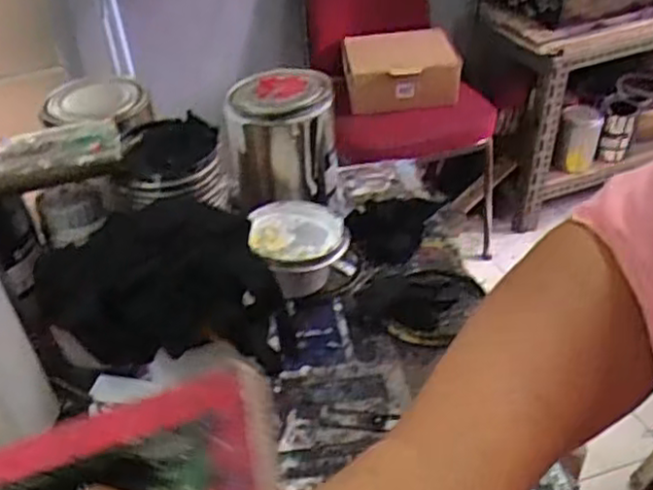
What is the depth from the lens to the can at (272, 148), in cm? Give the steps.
Edge pixels: (279, 68), (279, 201)
Actual size parallel to the image plane ≈ 14.0 cm
Size in pixels = 201 - 68 = 133 px
Focal length ≈ 700 px
Depth = focal length · actual size / size in pixels = 700 · 14.0 / 133 = 73.7 cm
